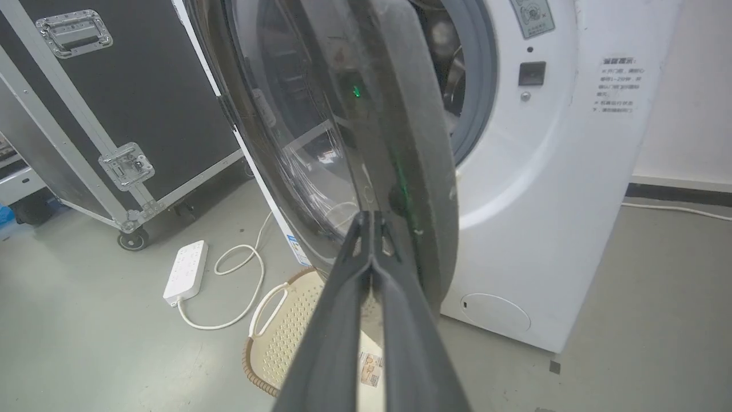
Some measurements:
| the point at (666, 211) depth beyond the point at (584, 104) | 16.9 in. |
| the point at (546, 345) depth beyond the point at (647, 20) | 10.8 in. |
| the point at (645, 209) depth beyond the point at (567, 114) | 17.2 in. |
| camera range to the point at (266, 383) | 16.3 in. |
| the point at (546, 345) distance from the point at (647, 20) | 18.7 in. |
